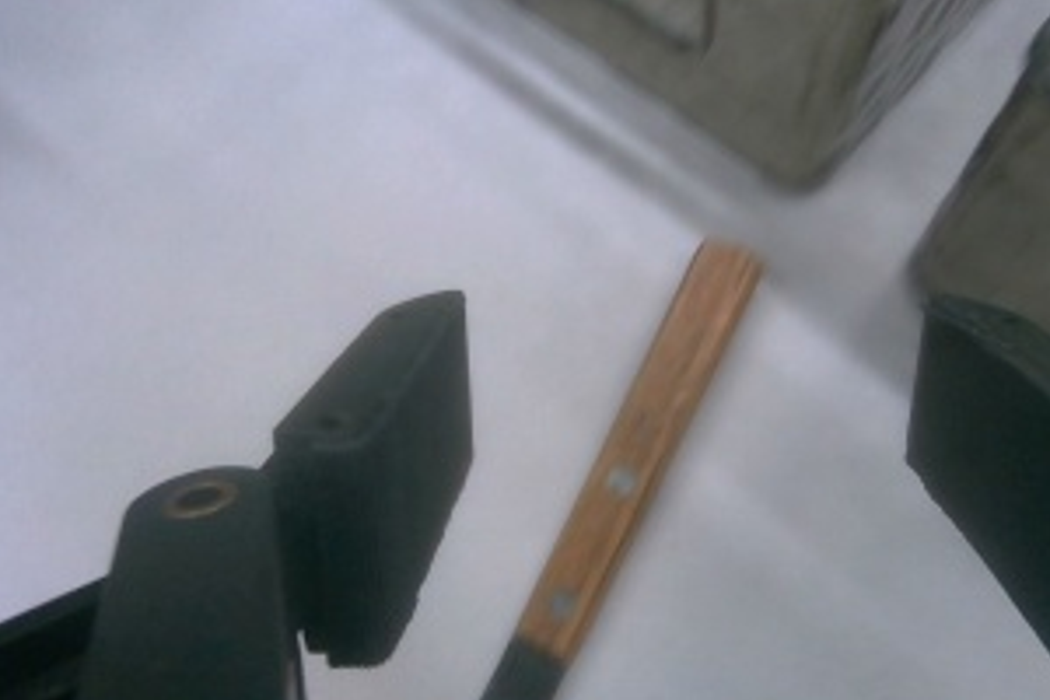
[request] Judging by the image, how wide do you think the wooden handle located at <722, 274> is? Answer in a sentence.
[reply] The width of the wooden handle located at <722, 274> is 1.4 cm.
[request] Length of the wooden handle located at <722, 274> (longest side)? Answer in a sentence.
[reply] Lengthwise, the wooden handle located at <722, 274> comes in at around 9.7 cm.
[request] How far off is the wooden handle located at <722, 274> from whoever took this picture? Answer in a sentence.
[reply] The camera sees the wooden handle located at <722, 274> at a depth of 18.1 cm.
